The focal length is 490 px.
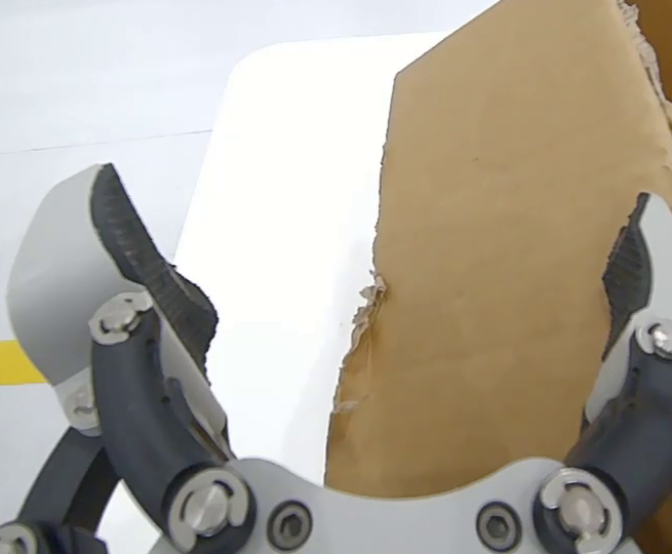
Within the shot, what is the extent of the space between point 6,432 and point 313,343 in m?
1.059

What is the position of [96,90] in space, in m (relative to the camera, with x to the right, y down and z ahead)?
(-0.800, -0.614, 1.633)

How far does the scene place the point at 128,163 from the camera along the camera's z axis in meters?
1.429

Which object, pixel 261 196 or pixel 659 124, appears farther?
pixel 261 196

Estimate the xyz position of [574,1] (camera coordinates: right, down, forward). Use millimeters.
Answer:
(85, -98, 154)

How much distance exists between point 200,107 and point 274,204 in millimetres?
1320

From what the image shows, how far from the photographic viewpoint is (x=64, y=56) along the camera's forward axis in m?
1.763

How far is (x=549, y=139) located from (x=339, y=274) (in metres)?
0.176

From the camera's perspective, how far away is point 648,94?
0.118 metres

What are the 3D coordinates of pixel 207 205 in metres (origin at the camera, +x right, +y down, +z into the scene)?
(-0.088, -0.049, 0.345)

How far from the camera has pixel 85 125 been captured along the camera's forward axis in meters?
1.547

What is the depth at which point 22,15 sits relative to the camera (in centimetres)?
197.3

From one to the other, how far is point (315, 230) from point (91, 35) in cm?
197.0

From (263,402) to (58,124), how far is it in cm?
163.5

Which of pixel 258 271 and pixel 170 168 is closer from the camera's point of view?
pixel 258 271

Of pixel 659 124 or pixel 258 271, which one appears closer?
pixel 659 124

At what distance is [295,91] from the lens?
397mm

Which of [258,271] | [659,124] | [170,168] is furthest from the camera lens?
[170,168]

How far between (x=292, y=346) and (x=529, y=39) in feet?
0.636

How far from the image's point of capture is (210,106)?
150.6cm

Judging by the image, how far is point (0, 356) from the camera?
1179 mm

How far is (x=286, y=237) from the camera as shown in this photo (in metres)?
0.318

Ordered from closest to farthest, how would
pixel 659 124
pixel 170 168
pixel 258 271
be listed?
pixel 659 124, pixel 258 271, pixel 170 168
